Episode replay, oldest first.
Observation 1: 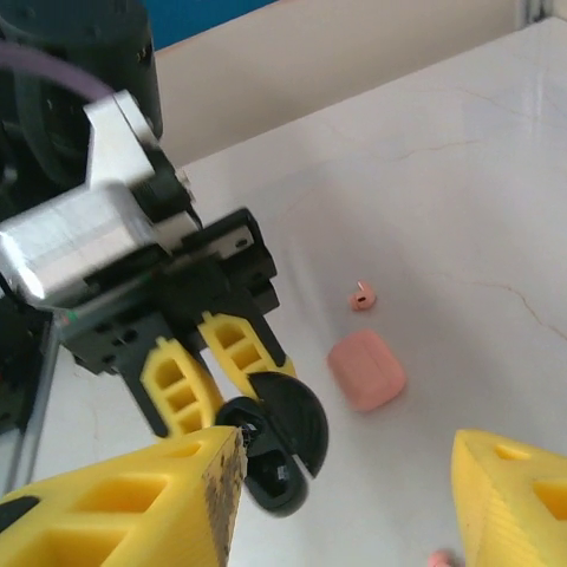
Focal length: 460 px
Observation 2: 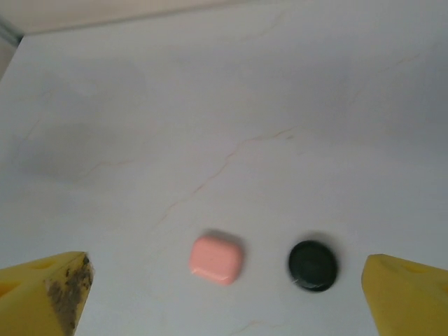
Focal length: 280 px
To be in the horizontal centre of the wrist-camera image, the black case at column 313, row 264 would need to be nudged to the left.
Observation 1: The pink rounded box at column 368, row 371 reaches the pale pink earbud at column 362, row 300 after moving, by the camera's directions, 1 mm left, 47 mm up and 60 mm forward.
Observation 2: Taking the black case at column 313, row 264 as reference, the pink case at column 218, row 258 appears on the left side in the photo.
